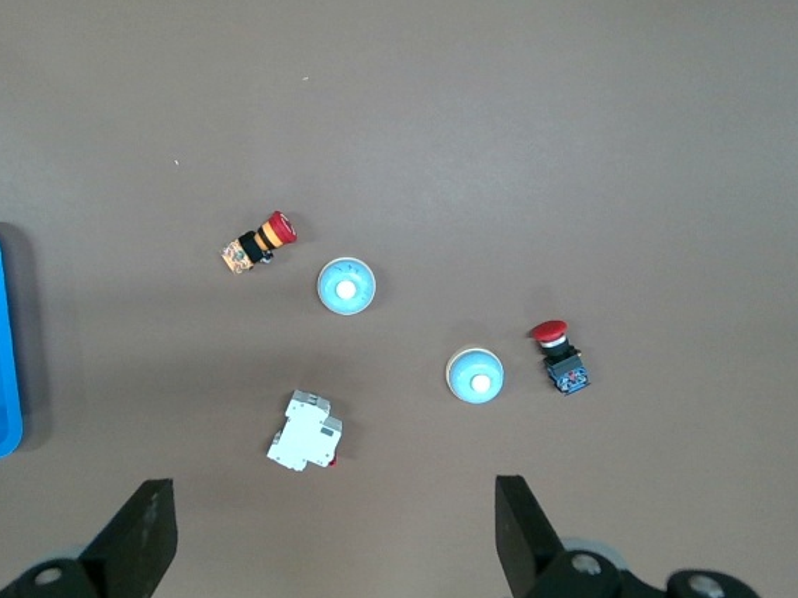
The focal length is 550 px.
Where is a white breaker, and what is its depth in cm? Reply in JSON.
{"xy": [307, 432], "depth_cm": 59.6}
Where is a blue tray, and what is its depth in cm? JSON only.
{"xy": [2, 345], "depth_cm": 57.9}
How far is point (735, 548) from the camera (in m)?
0.654
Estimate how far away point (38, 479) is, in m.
0.634
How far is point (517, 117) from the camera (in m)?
0.589
